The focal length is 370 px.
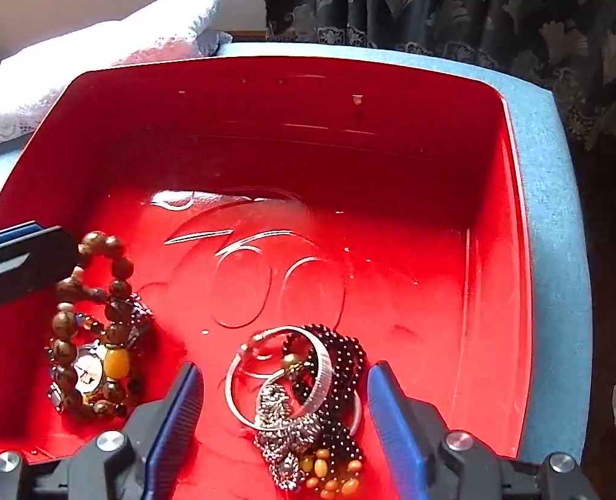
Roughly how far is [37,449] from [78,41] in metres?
0.359

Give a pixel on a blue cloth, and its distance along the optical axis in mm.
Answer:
(554, 224), 187 mm

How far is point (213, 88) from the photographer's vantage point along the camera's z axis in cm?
19.2

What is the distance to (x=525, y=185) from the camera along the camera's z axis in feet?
0.652

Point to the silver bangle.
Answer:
[279,375]

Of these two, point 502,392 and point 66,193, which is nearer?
point 502,392

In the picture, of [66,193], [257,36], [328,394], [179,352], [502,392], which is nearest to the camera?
[502,392]

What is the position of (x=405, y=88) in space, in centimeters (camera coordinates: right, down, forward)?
(4.9, -8.1, 16.7)

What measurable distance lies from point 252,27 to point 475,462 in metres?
1.076

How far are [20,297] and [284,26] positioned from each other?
87.2 centimetres

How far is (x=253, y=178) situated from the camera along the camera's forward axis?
0.216 meters

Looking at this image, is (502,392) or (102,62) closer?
(502,392)

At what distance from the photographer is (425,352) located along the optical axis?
0.168m

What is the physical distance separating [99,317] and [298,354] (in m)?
0.118

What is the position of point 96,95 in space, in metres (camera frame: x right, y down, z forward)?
(-0.135, -0.104, 0.196)

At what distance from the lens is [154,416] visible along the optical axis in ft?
0.259

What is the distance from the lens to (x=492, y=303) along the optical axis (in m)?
0.142

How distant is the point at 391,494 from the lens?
0.458 feet

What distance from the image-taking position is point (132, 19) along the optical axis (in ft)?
0.888
